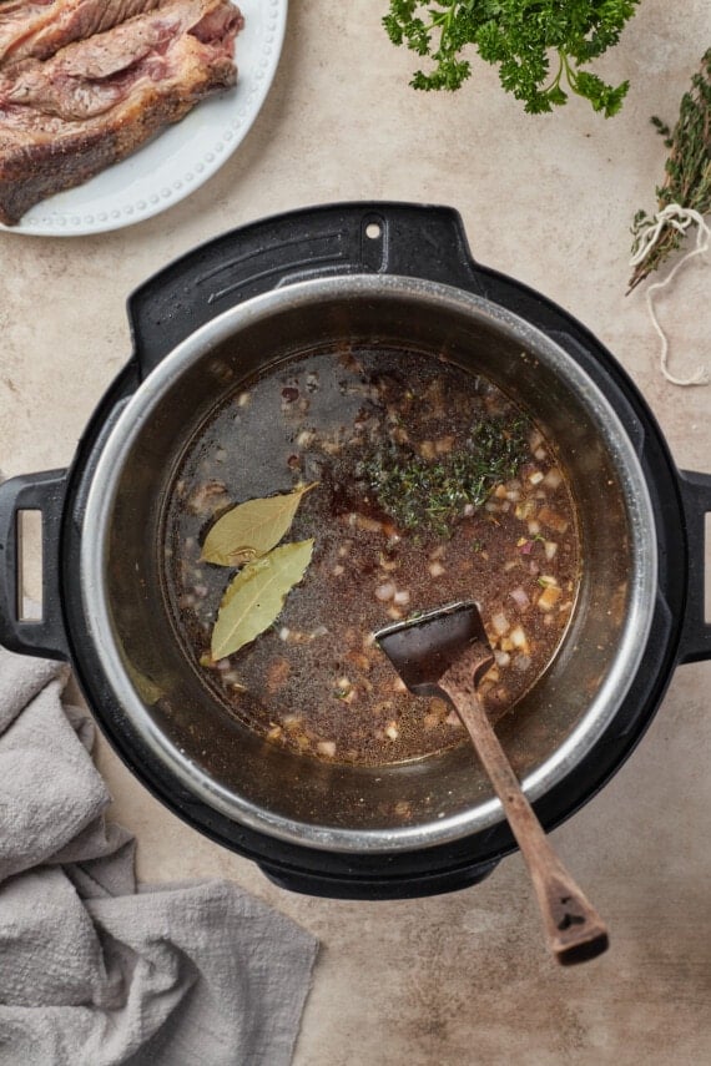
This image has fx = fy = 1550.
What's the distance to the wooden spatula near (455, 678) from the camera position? 65.5cm
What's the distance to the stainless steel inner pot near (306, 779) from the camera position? 69.8cm
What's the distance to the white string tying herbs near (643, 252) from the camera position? 74.3cm
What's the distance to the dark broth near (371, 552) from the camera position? 71.1cm
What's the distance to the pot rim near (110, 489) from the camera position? 63.1cm
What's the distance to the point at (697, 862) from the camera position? 77.8cm
